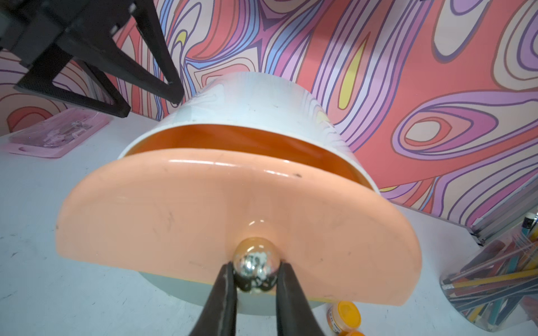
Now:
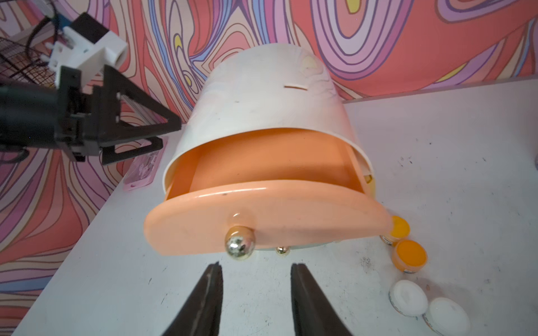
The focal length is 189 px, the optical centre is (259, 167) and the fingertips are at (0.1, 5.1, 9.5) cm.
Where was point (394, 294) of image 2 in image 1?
out of view
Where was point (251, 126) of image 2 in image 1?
[295, 133]
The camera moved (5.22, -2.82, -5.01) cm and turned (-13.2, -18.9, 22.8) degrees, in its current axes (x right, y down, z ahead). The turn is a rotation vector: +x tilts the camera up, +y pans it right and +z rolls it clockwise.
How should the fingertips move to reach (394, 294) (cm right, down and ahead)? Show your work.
Same point in image 1: out of view, so can't triangulate
Depth ≈ 22.9 cm
Right of the camera ≈ 16.5 cm
Down from the camera ≈ 14.4 cm
From the fingertips = (right, down, depth) - fingertips = (16.5, 14.4, 22.9) - (0.1, 5.1, 9.5) = (16.4, 9.3, 13.4) cm
If I closed now, would that point be between the fingertips? no
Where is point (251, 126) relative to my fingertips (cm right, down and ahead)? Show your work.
Same point in image 1: (295, 133)
Lens distortion: small
With the camera's turn undone = (295, 133) rotated by (13.2, 18.9, -22.8) degrees = (341, 51)
Parallax in x = 341 - 251 = 90 px
Pixels from centre = 341 - 259 = 82 px
Depth = (focal length * move right - pixels from centre * move ahead) / parallax = (189 * 5.22 - 82 * (-5.01)) / 90 = (986.58 - (-410.82)) / 90 = 1397.4 / 90 = 15.5 cm
Right of the camera ≈ -0.7 cm
Down from the camera ≈ -3.2 cm
From the fingertips = (right, down, depth) - fingertips = (-0.7, -3.2, 15.5) - (0.1, 5.1, 9.5) = (-0.8, -8.3, 6.0) cm
If I closed now, would that point be between the fingertips? no
